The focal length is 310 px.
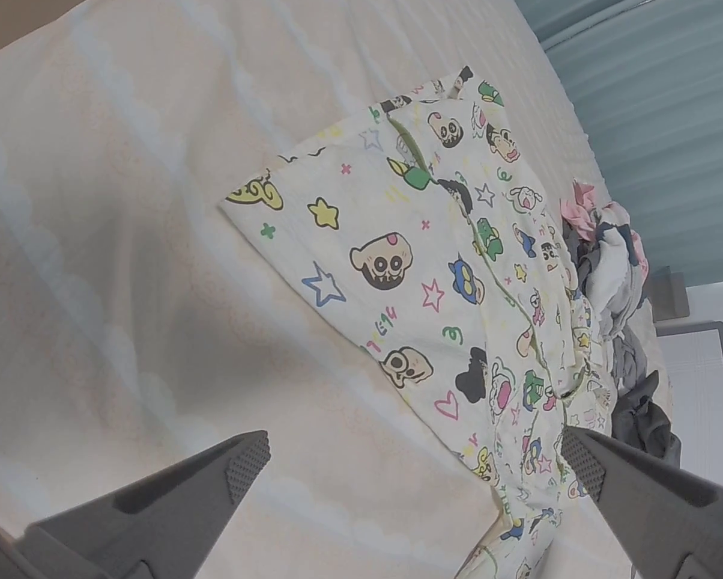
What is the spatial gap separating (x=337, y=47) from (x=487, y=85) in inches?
9.62

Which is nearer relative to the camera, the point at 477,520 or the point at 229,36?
the point at 229,36

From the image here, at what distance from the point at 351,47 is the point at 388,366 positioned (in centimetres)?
27.6

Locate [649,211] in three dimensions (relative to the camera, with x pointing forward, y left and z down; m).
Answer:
(1.155, -1.470, -0.406)

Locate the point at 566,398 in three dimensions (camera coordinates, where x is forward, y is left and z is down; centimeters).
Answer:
(37.5, -29.1, 16.3)

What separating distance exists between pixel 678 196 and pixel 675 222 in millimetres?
179

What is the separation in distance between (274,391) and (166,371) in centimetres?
5.2

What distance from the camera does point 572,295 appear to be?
42.2cm

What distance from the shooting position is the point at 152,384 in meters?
0.125

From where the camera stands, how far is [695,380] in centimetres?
100.4

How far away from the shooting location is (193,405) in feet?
0.438

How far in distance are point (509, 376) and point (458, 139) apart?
257 millimetres

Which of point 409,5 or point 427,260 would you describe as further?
point 409,5

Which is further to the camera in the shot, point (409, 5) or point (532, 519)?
point (409, 5)

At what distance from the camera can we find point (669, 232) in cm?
116.1

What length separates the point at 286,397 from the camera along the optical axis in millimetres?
158

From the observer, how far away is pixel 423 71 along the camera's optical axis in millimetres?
307

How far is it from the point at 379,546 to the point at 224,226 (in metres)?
0.217

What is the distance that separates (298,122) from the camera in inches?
7.79

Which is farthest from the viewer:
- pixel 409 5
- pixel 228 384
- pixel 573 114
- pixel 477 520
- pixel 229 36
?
pixel 573 114

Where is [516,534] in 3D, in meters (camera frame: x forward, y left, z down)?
(0.253, -0.154, 0.266)

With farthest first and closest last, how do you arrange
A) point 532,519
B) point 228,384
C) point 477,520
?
1. point 532,519
2. point 477,520
3. point 228,384

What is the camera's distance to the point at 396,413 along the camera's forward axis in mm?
195
